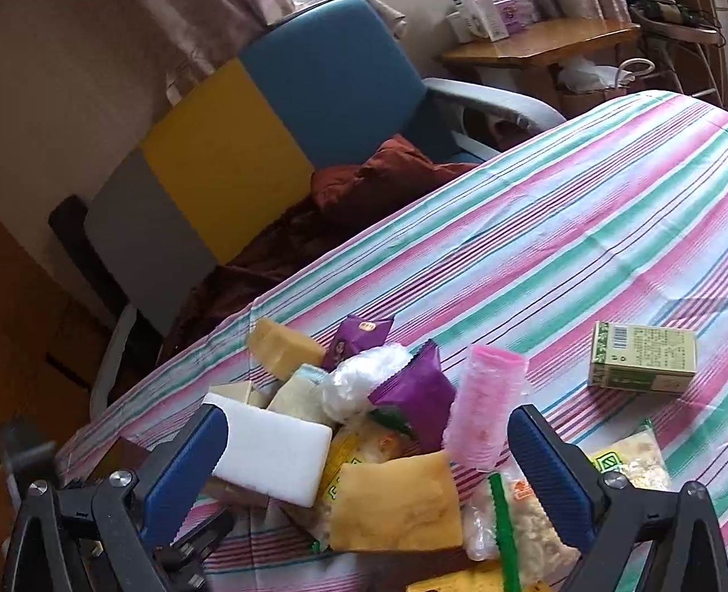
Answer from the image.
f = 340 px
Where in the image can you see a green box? (644,359)
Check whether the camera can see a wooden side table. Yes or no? Yes.
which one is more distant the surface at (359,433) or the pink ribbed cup The surface at (359,433).
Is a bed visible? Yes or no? No.
